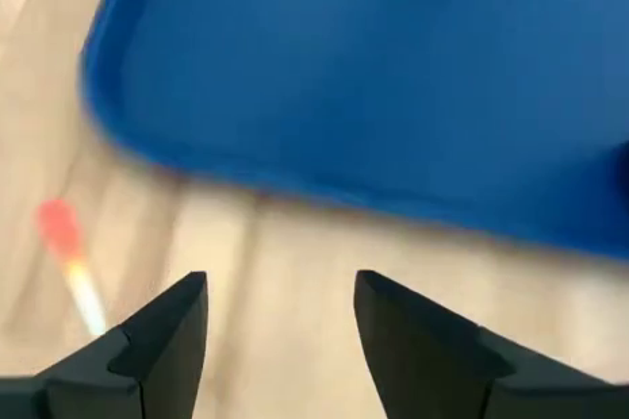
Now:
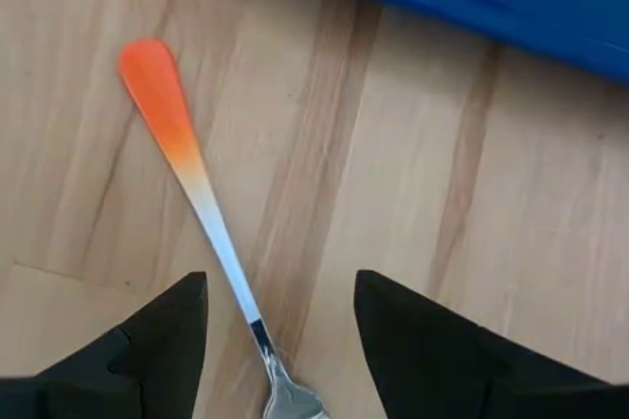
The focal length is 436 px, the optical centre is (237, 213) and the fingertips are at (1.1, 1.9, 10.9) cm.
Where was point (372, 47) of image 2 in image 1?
[187, 197]
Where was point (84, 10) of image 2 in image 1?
[19, 186]
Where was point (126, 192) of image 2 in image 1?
[42, 286]
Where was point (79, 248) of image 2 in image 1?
[13, 320]
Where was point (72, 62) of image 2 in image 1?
[11, 215]
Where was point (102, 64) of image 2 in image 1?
[28, 216]
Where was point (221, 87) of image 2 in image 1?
[96, 222]
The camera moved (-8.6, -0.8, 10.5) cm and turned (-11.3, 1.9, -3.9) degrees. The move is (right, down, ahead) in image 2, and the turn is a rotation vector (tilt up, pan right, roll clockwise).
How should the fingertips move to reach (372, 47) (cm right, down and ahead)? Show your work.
In image 1: (187, 197)
Lens distortion: small
Without the rotation = (187, 197) rotated by (11.3, -1.9, 3.9) degrees = (175, 105)
Parallax in x = 175 - 372 = -197 px
Pixels from centre = 175 - 237 = -62 px
Depth = (focal length · move right - pixels from centre · move ahead) / parallax = (436 · (-8.6) - (-62) · 10.5) / (-197) = (-3749.6 - (-651)) / (-197) = -3098.6 / (-197) = 15.7 cm
Right of the camera = (x - centre x) · depth / focal length = (372 - 237) · 15.7 / 436 = 4.9 cm
Down from the camera = (y - centre y) · depth / focal length = (47 - 213) · 15.7 / 436 = -6.0 cm
From the fingertips = (right, down, depth) - fingertips = (4.9, -6.0, 15.7) - (1.1, 1.9, 10.9) = (3.8, -7.9, 4.8) cm
Between the fingers? no
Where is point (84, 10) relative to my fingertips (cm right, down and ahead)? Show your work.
In image 1: (19, 186)
Lens distortion: small
Without the rotation = (19, 186) rotated by (11.3, -1.9, 3.9) degrees = (-2, 80)
Parallax in x = -2 - 84 = -86 px
Pixels from centre = -2 - 237 = -239 px
Depth = (focal length · move right - pixels from centre · move ahead) / parallax = (436 · (-8.6) - (-239) · 10.5) / (-86) = (-3749.6 - (-2509.5)) / (-86) = -1240.1 / (-86) = 14.4 cm
Right of the camera = (x - centre x) · depth / focal length = (84 - 237) · 14.4 / 436 = -5.1 cm
Down from the camera = (y - centre y) · depth / focal length = (10 - 213) · 14.4 / 436 = -6.7 cm
From the fingertips = (right, down, depth) - fingertips = (-5.1, -6.7, 14.4) - (1.1, 1.9, 10.9) = (-6.2, -8.6, 3.5) cm
Between the fingers? no
